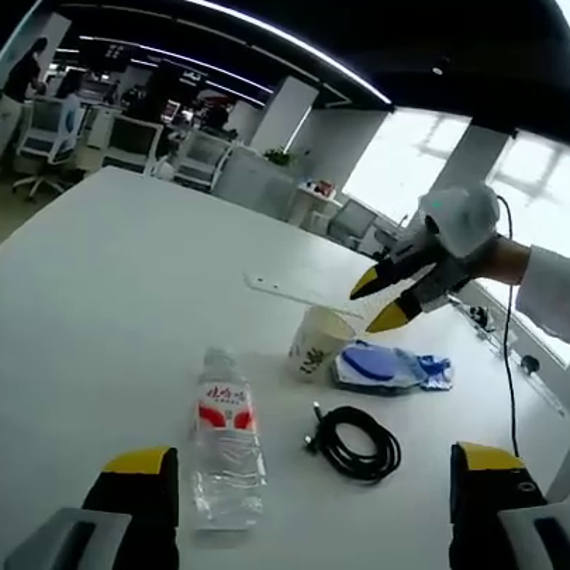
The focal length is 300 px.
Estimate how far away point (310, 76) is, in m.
4.120
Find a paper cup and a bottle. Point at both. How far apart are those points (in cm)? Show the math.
Paper cup: pixel (323, 335), depth ~ 34.9 cm
Bottle: pixel (225, 452), depth ~ 19.3 cm
Offset across the image ~ 10.7 cm
Depth offset = 34.9 - 19.3 = 15.6 cm
Distance = sqrt(offset across the image**2 + depth offset**2) = sqrt(10.7**2 + 15.6**2) = 18.9 cm
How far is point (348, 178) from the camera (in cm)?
447.6
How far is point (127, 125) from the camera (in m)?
1.461
